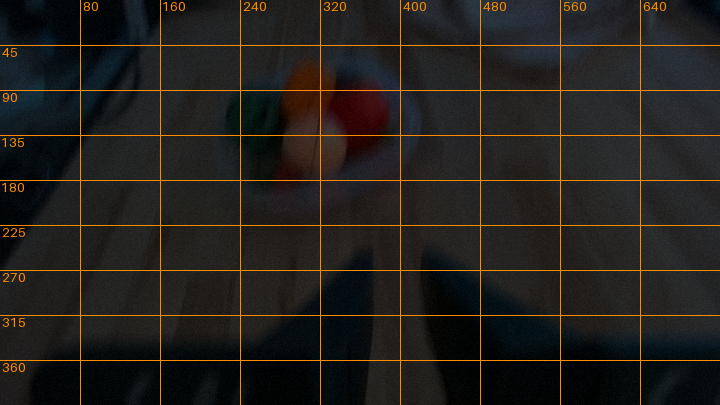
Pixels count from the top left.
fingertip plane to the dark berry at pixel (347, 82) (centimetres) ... 23.7
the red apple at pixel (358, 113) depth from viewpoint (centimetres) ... 29.3
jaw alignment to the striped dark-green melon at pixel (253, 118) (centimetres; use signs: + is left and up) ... (10.5, 1.7)
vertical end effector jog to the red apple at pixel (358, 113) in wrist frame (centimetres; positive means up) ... 2.2
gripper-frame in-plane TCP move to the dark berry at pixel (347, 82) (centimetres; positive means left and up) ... (2.9, 4.4)
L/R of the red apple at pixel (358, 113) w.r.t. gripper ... left
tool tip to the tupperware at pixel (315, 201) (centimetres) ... 16.4
